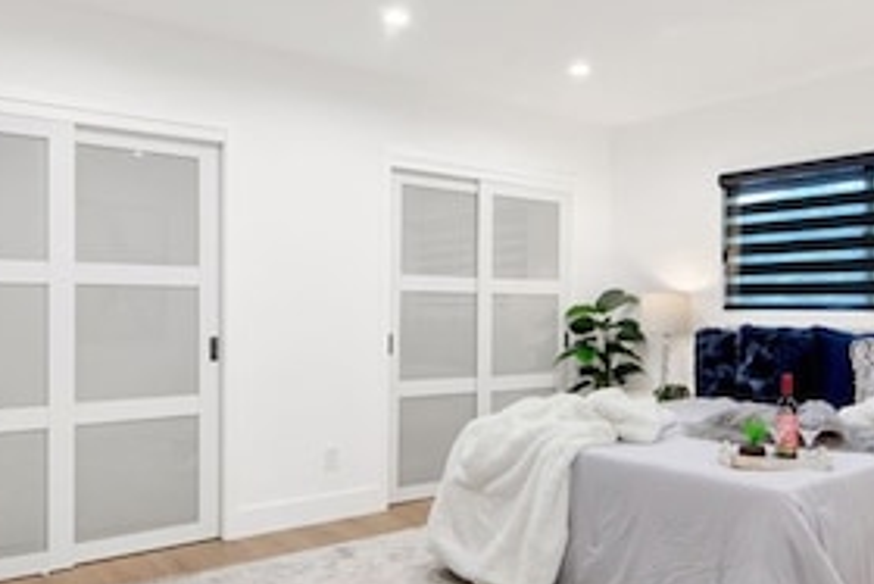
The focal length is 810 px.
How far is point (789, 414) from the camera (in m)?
2.980
